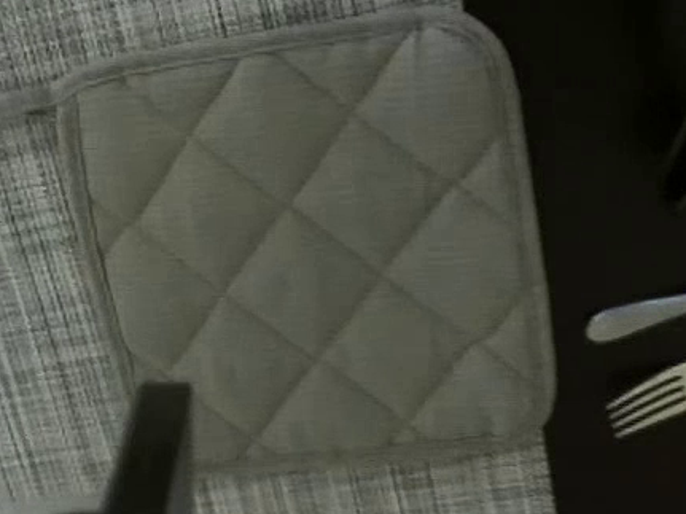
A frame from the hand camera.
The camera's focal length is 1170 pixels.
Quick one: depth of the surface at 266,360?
approximately 22.0 inches
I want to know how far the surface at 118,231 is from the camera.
approximately 21.2 inches
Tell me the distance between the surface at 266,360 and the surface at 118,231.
approximately 3.7 inches
